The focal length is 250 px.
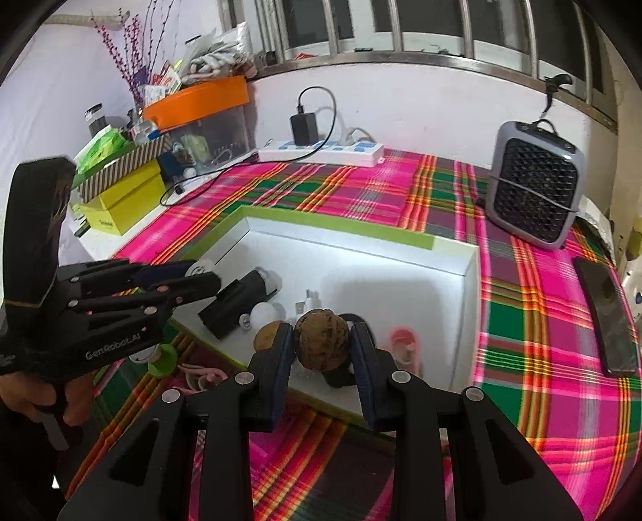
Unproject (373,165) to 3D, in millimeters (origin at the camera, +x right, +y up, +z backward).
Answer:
(93, 179, -392)

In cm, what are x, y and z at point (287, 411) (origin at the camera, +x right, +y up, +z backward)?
(-2.0, -9.0, -13.6)

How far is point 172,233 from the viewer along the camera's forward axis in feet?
1.052

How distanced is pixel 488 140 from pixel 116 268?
22.97 inches

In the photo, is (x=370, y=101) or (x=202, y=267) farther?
(x=370, y=101)

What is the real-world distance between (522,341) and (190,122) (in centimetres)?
63.0

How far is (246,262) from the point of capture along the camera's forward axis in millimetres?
244

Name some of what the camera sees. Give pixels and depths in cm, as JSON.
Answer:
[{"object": "walnut", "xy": [321, 345], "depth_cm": 11.3}]

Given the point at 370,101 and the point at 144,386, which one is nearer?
the point at 144,386

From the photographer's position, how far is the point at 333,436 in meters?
0.122

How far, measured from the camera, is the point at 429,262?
0.200 metres

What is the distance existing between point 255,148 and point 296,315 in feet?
1.950

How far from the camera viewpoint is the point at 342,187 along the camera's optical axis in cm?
34.4

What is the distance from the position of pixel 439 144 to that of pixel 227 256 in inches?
17.56

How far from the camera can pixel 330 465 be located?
0.108m

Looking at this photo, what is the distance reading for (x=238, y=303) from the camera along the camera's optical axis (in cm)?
18.0

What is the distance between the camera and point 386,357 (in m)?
0.092

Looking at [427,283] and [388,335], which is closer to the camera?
[388,335]
